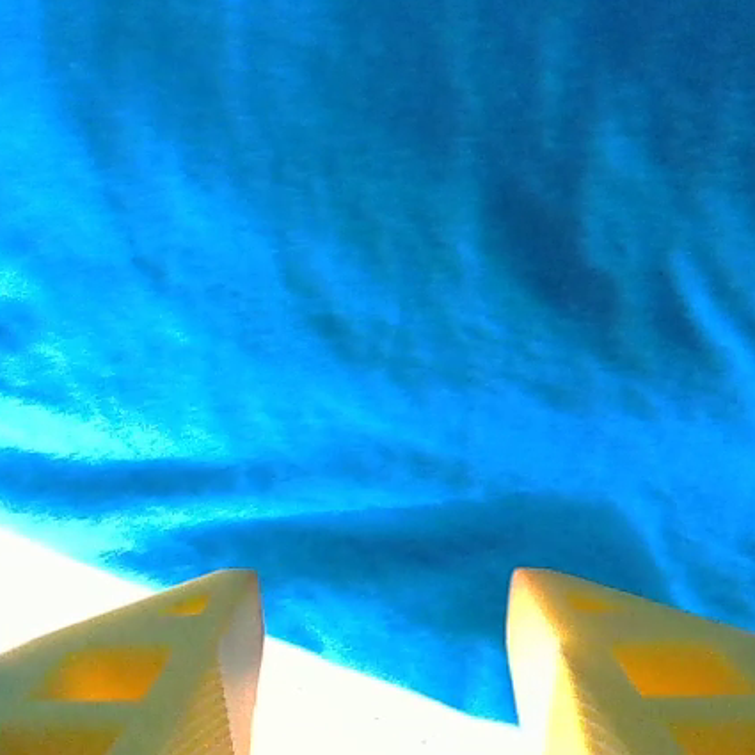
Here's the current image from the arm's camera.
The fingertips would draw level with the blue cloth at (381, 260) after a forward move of 5 cm.
